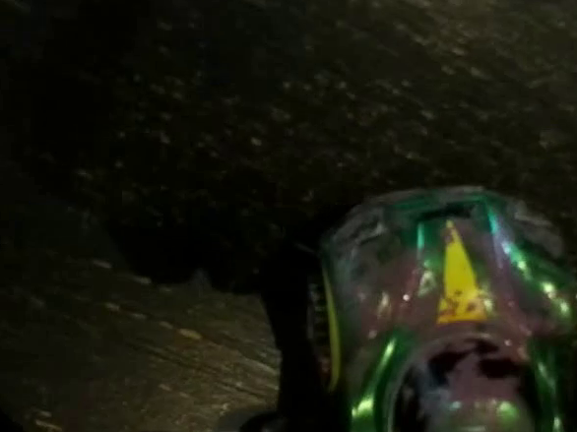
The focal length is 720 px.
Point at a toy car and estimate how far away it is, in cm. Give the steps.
Location: (447, 294)
Edge pixels: (318, 360), (572, 360)
Apparent span = 572 − 318 = 254 px
True span ≈ 5.1 cm
Depth = focal length × true span / apparent span = 720 × 5.1 / 254 = 14.5 cm
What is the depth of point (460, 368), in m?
0.135
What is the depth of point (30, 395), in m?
0.176
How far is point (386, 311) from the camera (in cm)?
14.0
